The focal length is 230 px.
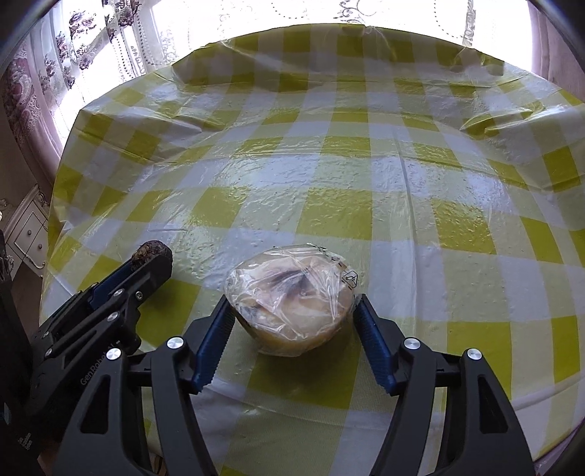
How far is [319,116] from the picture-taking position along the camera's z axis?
31.8cm

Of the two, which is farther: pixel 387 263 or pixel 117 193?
pixel 117 193

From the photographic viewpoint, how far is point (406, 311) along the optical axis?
0.391 ft

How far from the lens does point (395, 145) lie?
0.769ft

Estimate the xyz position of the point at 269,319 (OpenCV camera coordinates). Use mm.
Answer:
(-11, 33, 93)

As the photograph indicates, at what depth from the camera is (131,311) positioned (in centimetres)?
9.1

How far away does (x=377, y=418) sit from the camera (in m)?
0.085

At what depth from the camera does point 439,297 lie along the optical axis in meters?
0.119

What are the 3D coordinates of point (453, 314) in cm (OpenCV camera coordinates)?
(9.9, 4.5, 11.0)

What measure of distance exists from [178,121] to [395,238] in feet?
1.320

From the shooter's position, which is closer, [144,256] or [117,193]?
[144,256]

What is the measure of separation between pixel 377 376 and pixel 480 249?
0.451 feet

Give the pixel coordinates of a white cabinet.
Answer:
[26, 227]

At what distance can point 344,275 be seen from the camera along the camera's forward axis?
10.6 cm

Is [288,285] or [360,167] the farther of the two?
[360,167]

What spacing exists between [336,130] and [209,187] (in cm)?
18.2

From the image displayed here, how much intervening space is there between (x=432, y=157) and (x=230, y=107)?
0.365m

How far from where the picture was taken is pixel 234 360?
0.118m
